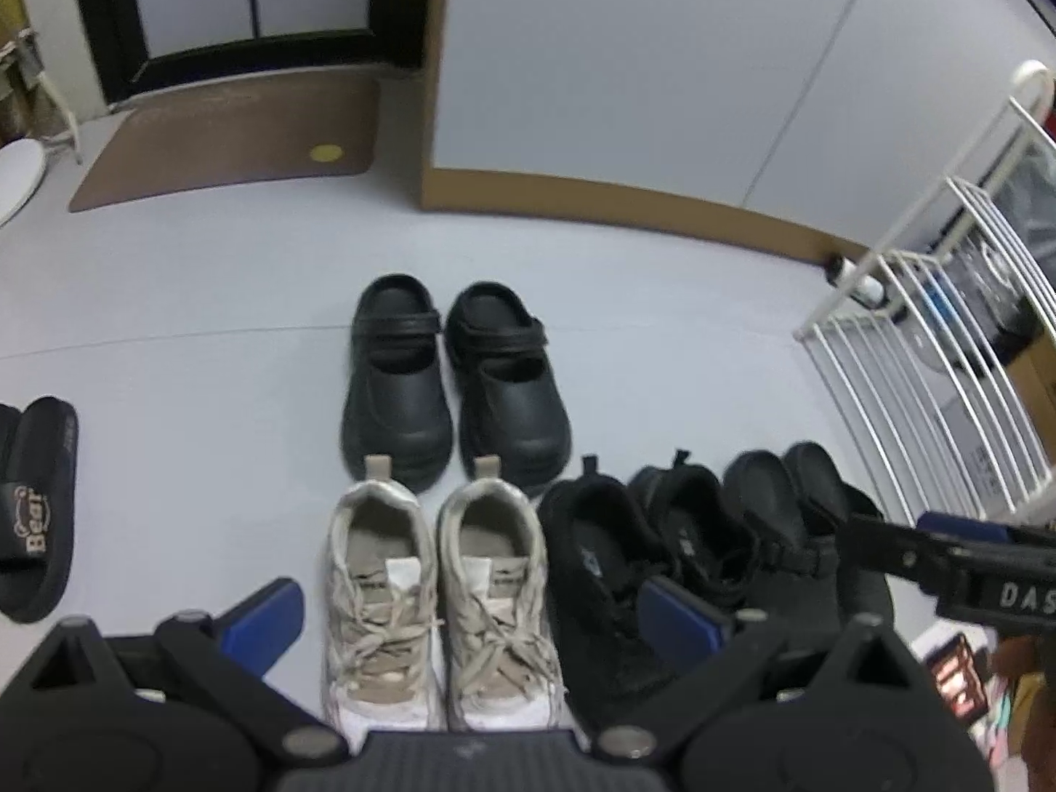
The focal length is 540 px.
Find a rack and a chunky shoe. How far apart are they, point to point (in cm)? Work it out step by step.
Rack: pixel (912, 361), depth ≈ 73.5 cm
Chunky shoe: pixel (512, 417), depth ≈ 52.9 cm
Difference across the image ≈ 79.4 cm
Depth difference = 73.5 − 52.9 = 20.6 cm
Straight-line distance = √(difference across the image² + depth difference²) = √(79.4² + 20.6²) = 82.0 cm
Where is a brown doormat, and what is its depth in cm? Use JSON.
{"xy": [307, 122], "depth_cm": 82.6}
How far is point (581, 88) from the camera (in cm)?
54.0
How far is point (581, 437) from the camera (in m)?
0.610
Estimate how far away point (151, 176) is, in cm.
74.1
